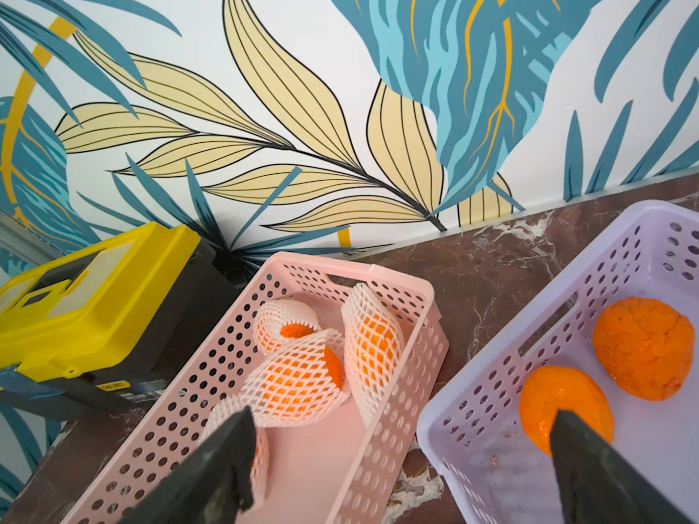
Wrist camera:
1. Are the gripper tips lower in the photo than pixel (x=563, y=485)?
No
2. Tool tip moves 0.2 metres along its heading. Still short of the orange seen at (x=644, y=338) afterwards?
No
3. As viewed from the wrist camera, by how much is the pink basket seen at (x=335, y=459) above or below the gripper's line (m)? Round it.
Down by 0.23 metres
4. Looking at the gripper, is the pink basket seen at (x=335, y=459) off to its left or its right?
Left
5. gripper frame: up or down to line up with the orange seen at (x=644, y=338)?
Down
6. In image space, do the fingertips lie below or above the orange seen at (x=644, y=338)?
Below
